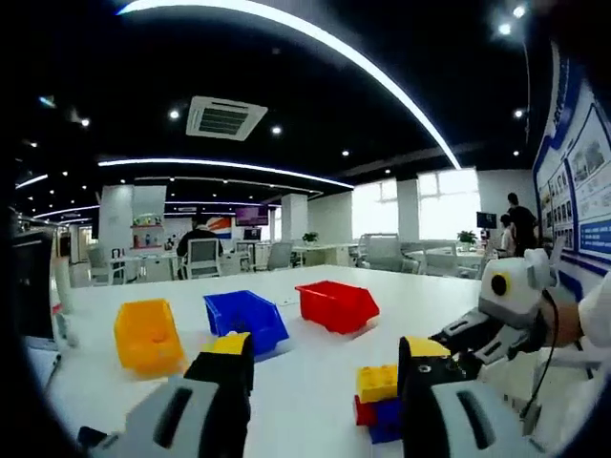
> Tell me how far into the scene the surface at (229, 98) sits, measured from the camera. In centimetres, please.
157.9 cm or so.
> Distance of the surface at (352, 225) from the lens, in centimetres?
569.8 cm, roughly.
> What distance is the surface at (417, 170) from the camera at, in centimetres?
About 441.9 cm.
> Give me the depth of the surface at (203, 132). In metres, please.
Maybe 2.079 m.
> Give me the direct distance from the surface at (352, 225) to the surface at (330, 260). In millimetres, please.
About 1642 mm.
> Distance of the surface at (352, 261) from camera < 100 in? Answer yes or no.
No
